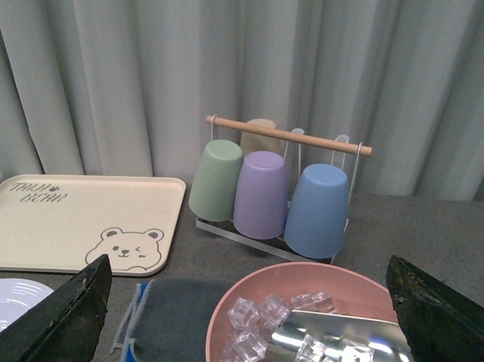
Depth of the cup rack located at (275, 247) from the viewer? In inches, please.
20.3
Depth estimate for the pink bowl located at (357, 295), please. In inches, please.
13.7
The pink bowl — how much sideways and how much up or down to line up? In inches, please. Positive means right and up.
[5.5, -7.9]
how much do we shift the wrist sideways to center the fingers on the cup rack
In inches, please. Use signs: + is right.
3.3
